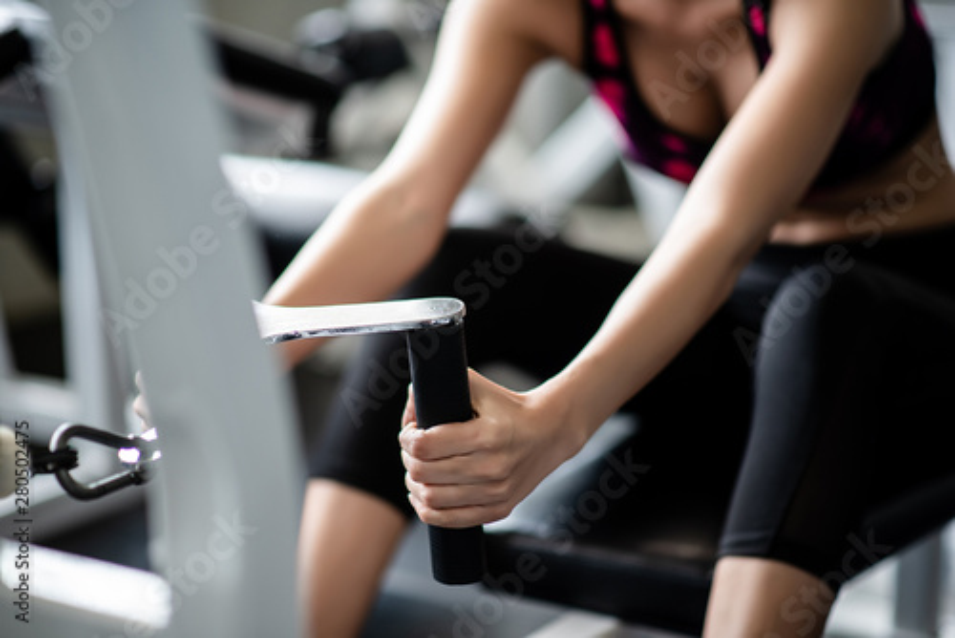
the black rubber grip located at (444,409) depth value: 89 cm.
